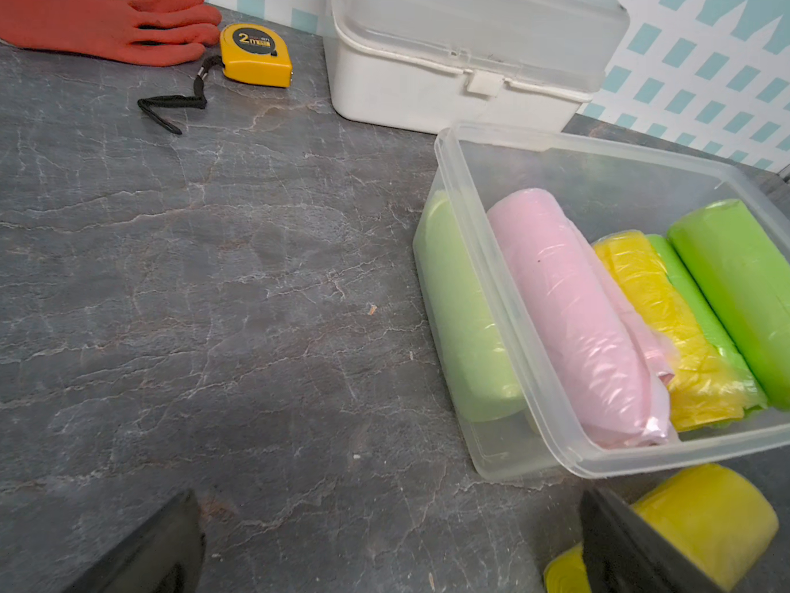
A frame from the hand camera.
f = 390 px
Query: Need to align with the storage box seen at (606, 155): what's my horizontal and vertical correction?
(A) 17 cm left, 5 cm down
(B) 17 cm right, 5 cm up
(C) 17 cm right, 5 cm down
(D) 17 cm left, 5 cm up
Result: (B) 17 cm right, 5 cm up
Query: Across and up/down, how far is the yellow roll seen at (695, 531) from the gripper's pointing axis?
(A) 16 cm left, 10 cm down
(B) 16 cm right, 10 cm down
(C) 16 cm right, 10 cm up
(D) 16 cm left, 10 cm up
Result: (B) 16 cm right, 10 cm down
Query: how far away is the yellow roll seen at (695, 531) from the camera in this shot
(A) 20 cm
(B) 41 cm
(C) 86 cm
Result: (A) 20 cm
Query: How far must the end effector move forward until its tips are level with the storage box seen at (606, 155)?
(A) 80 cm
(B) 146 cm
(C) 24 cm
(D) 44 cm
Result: (C) 24 cm
